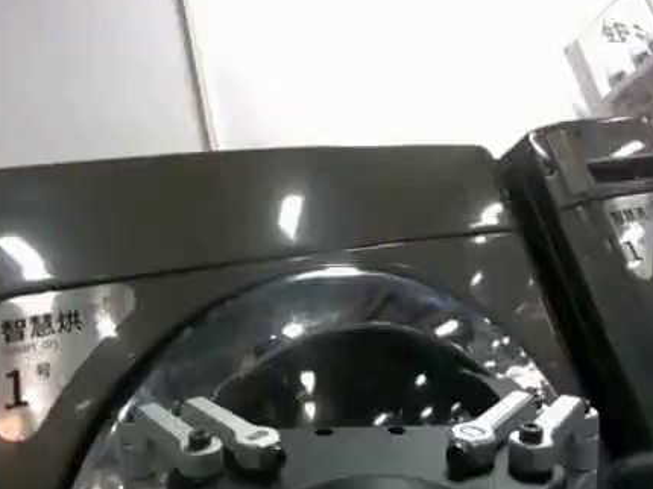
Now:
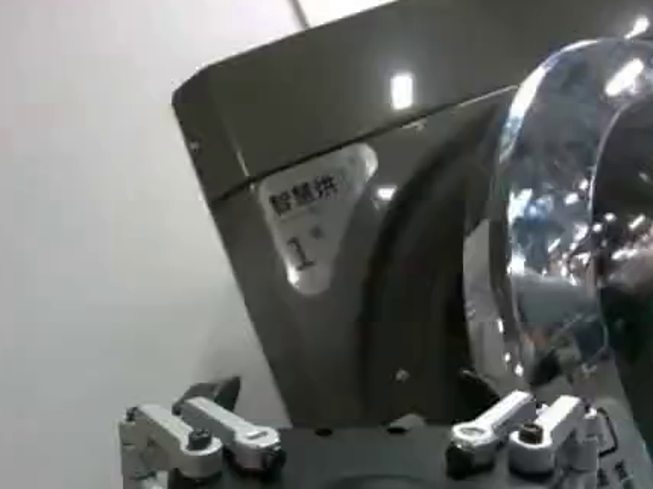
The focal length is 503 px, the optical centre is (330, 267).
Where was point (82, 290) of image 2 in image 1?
out of view
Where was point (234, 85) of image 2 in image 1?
[10, 197]
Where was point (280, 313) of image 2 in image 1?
out of view
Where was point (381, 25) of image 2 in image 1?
[185, 172]
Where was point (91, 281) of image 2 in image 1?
out of view
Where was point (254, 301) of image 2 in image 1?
out of view
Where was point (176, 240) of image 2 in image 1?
out of view
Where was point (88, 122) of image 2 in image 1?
out of view
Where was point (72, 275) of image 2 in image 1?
out of view
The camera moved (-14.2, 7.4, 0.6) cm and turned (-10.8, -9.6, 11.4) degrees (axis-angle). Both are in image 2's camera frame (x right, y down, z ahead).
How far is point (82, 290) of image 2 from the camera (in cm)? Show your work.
Same point in image 1: out of view, so can't triangulate
Depth ≈ 109.9 cm
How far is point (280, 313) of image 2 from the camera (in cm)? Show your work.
Same point in image 1: out of view, so can't triangulate
Depth ≈ 45.7 cm
